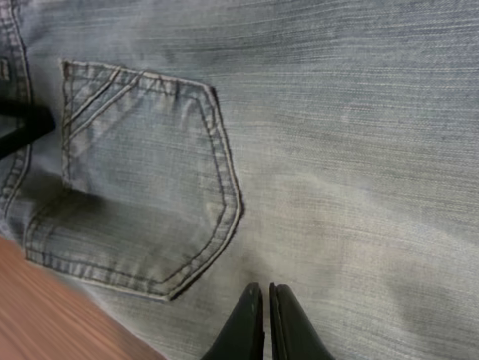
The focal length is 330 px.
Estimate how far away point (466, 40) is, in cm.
10.5
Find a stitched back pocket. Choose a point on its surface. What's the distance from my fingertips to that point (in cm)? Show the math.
Where the fingertips would meet: at (272, 297), depth ≈ 9.5 cm
Stitched back pocket: at (137, 190), depth ≈ 17.1 cm
Forward = object depth − fingertip depth = 17.1 − 9.5 = 7.6 cm
Right of the fingertips ≈ -7.2 cm
Down from the fingertips ≈ -2.9 cm
Total distance = √(forward² + right² + down²) = √(7.6² + (-7.2)² + (-2.9)²) = 10.9 cm
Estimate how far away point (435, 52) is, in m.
0.110
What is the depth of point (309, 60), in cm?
12.8
